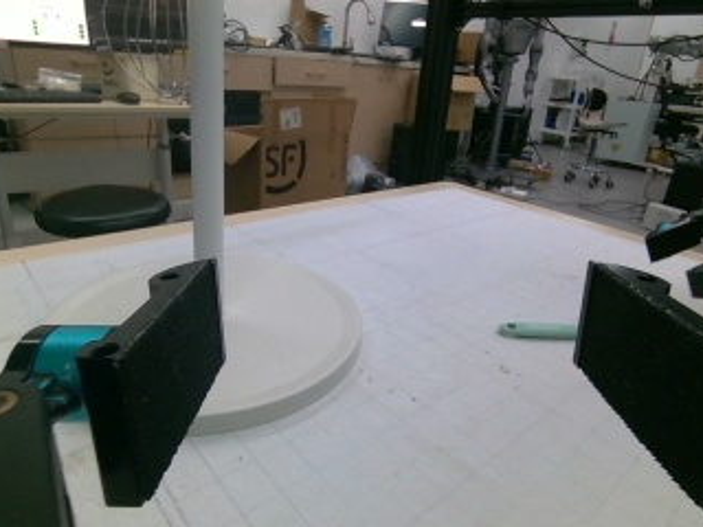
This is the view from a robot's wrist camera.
### Order the spot at pixel (174, 95) and the spot at pixel (409, 104) by distance to the camera: which is closest?
the spot at pixel (174, 95)

### What depth would a depth sensor at the camera report for the spot at pixel (657, 194)? A rough figure will do.
3.5 m

### Out of the spot at pixel (348, 369) and the spot at pixel (512, 117), which is closer in?
the spot at pixel (348, 369)

### How far from the camera would you say the spot at pixel (451, 146) is? A rough figure will do.
3.5 m

### From where this photo was taken, how far away is the spot at pixel (477, 159)? A rough figure will do.
3.8 m

